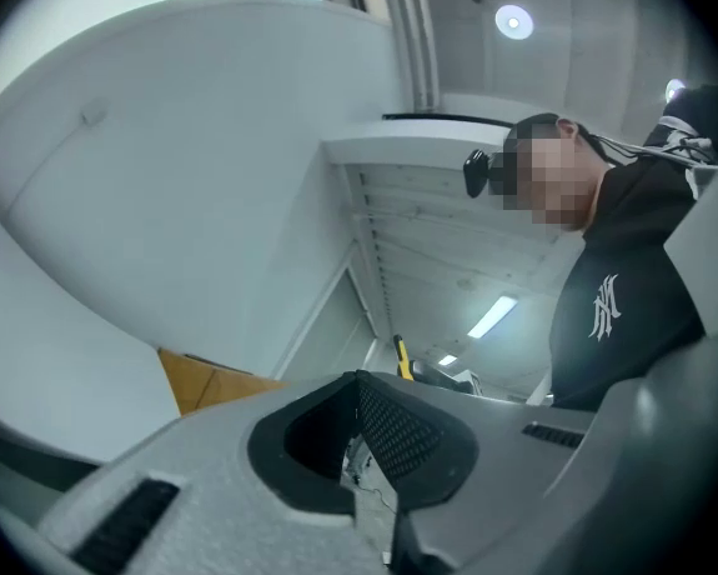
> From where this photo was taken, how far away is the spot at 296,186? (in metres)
1.224 metres
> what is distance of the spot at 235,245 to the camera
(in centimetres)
97.5 centimetres
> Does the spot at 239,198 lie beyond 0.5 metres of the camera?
yes
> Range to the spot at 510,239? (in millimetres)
1480 millimetres
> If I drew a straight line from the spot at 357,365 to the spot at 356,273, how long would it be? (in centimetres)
292.3 centimetres
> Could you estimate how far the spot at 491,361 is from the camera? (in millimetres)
3967 millimetres
